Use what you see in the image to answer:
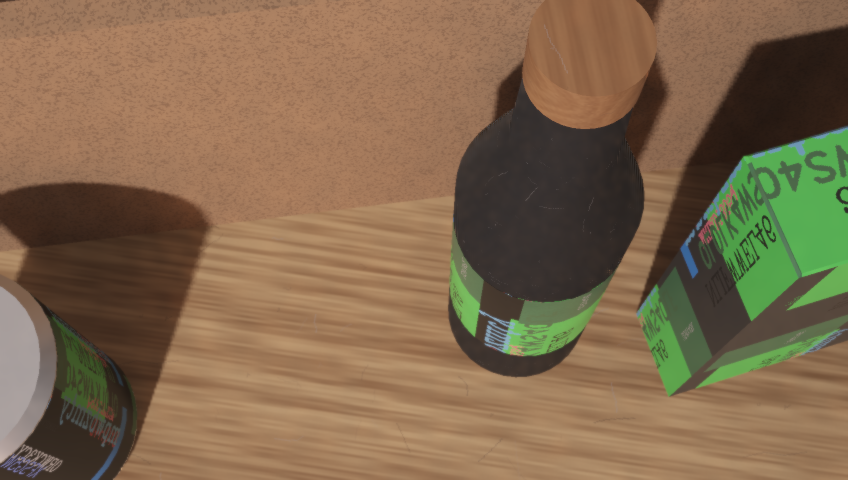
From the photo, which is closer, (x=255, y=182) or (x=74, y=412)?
(x=74, y=412)

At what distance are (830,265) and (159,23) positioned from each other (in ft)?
0.68

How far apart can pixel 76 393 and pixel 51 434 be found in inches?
0.69

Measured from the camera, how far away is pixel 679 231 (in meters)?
0.47

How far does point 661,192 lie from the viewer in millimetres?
481

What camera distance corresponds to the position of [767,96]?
424 mm

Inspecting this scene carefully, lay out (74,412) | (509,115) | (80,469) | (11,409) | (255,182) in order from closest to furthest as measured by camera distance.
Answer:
(509,115), (11,409), (74,412), (80,469), (255,182)

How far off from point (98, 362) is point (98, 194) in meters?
0.07

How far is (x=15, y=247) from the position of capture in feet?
1.54

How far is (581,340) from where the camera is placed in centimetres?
45.7

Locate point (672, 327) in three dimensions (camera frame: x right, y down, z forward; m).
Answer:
(0.098, 0.035, 0.415)

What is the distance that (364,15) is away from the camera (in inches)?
12.94

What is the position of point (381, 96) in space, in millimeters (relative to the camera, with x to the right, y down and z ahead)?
(-15, -52, 381)

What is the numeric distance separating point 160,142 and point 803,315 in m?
0.24

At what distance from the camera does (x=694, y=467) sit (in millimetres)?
439

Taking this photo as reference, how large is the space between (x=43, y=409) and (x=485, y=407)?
0.18 m

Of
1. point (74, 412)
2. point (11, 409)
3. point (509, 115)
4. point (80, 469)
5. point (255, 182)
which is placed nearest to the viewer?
point (509, 115)

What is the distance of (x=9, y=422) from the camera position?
0.34 meters

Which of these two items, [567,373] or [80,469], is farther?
[567,373]

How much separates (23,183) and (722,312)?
0.27 meters

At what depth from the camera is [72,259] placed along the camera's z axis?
1.546ft

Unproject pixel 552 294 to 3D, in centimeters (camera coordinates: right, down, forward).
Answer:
(4.1, 1.7, 33.6)
